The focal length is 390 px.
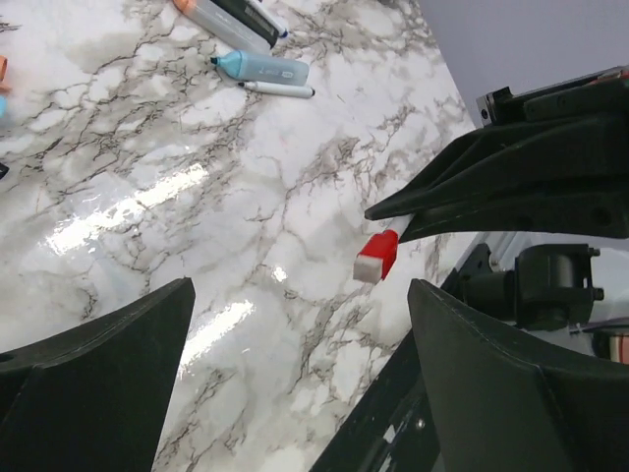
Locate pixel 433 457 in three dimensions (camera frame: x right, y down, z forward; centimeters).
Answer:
(12.3, 22.9, 40.2)

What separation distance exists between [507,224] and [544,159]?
0.120 feet

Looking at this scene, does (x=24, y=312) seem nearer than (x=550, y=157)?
No

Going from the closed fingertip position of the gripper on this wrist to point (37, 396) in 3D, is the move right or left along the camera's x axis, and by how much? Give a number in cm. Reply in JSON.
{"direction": "left", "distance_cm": 4.3}

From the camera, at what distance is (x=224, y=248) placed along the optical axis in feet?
0.99

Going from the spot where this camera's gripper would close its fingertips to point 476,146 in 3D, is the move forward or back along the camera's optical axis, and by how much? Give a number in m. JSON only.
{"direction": "forward", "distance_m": 0.059}

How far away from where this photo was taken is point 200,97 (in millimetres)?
314

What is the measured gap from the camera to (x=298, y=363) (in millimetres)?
324

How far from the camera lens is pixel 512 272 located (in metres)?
0.45

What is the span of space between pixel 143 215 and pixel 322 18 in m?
0.32

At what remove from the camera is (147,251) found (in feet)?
0.86

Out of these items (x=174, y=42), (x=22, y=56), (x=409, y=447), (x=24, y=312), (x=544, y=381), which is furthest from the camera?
(x=409, y=447)

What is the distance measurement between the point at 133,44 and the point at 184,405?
26.5cm

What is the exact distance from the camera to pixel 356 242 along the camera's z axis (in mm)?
399

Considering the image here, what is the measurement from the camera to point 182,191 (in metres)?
0.29

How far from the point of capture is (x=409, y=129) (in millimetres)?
506

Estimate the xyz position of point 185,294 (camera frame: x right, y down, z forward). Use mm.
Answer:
(-48, 20, 141)

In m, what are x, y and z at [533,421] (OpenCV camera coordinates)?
(0.037, 0.031, 0.065)

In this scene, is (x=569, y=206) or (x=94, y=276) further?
(x=94, y=276)

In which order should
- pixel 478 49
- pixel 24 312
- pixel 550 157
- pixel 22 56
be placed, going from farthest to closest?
pixel 478 49
pixel 22 56
pixel 24 312
pixel 550 157

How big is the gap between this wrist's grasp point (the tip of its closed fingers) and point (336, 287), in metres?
0.22

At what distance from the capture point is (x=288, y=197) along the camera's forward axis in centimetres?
35.2

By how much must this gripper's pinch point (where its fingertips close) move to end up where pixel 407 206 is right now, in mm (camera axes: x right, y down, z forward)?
(55, -38, 59)

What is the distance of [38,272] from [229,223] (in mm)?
131

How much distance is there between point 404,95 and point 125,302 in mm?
430

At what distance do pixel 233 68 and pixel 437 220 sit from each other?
0.747ft

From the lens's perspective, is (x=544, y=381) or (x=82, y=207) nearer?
(x=544, y=381)
